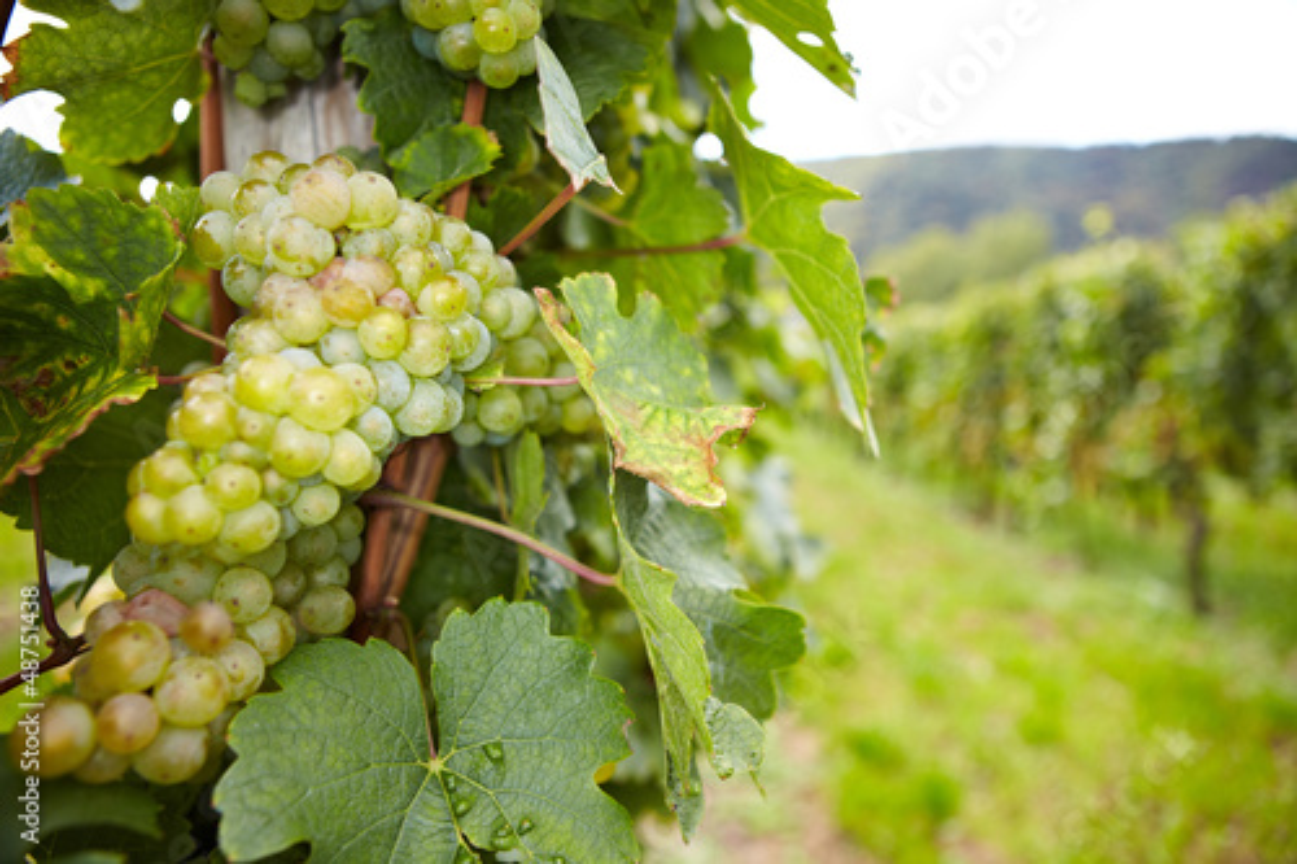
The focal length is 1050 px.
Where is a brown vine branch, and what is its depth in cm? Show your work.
Location: (208, 167)
Endpoints: (208, 37), (221, 359)
Size in pixels = sqrt((221 - 208)^2 + (359 - 37)^2) = 322 px
True size: about 9.3 cm
Distance from the camera = focal length * true size / size in pixels = 1050 * 9.3 / 322 = 30.3 cm
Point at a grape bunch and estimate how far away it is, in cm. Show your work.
Location: (294, 450)
Endpoints: (92, 782), (434, 211)
Size in pixels = sqrt((434 - 92)^2 + (782 - 211)^2) = 666 px
True size: about 14.5 cm
Distance from the camera = focal length * true size / size in pixels = 1050 * 14.5 / 666 = 22.9 cm
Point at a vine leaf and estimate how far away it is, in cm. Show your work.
Location: (680, 678)
Endpoints: (616, 478), (696, 828)
Size in pixels = sqrt((696 - 616)^2 + (828 - 478)^2) = 359 px
True size: about 8.4 cm
Distance from the camera = focal length * true size / size in pixels = 1050 * 8.4 / 359 = 24.6 cm
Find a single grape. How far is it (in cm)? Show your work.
Location: (55, 738)
Endpoints: (16, 764), (92, 712)
Size in pixels = sqrt((92 - 16)^2 + (764 - 712)^2) = 92 px
True size: about 1.6 cm
Distance from the camera = focal length * true size / size in pixels = 1050 * 1.6 / 92 = 18.3 cm
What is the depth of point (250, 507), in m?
0.218
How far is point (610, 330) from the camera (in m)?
0.263
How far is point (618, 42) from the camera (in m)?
0.295
